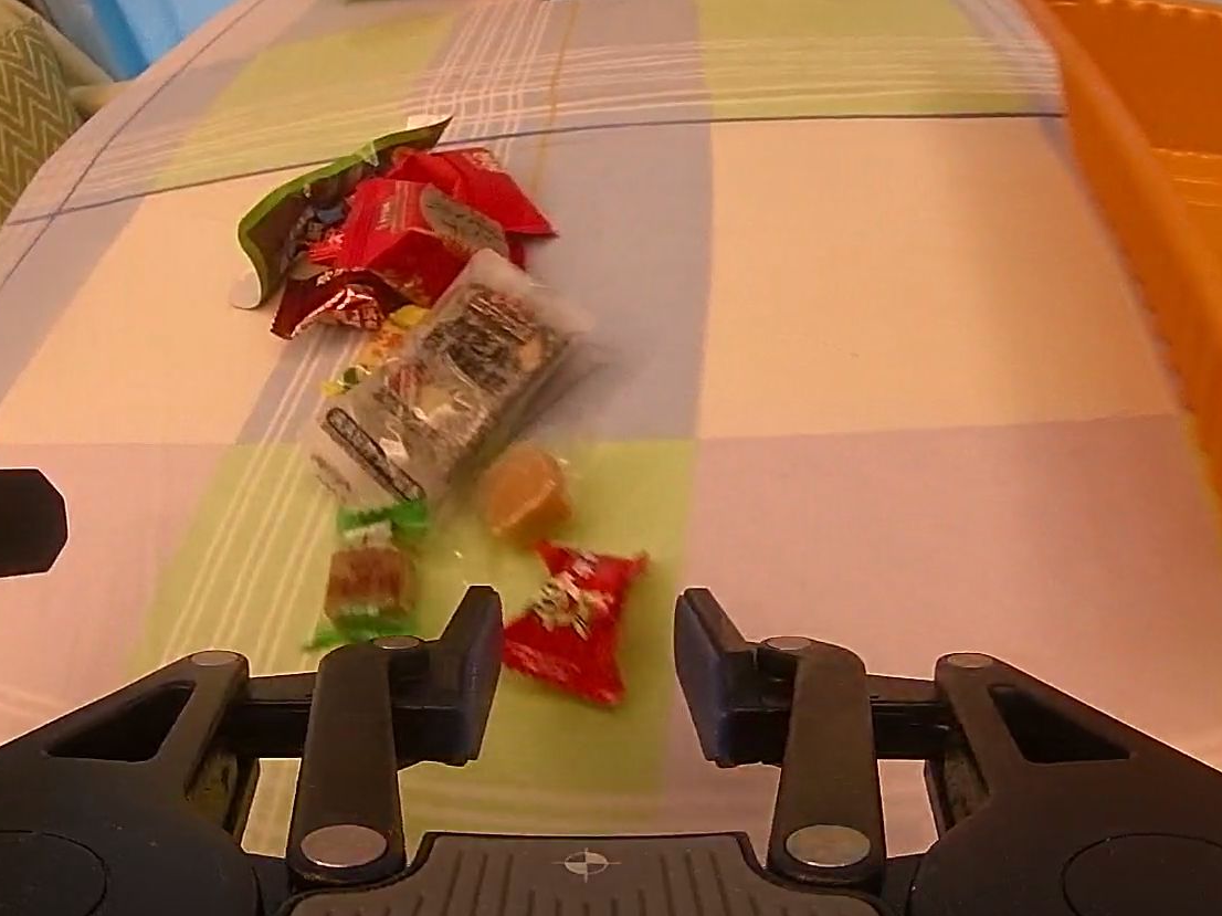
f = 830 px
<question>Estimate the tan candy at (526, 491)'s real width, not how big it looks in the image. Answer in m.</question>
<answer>About 0.026 meters, judging by the image.</answer>
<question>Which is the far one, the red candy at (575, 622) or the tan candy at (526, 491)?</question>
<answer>The tan candy.</answer>
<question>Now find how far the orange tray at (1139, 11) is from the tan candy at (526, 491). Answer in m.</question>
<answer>0.305 meters</answer>
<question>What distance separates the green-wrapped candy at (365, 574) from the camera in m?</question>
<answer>That's 0.198 meters.</answer>
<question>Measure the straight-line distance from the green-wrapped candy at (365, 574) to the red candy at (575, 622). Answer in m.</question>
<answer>Around 0.056 meters.</answer>
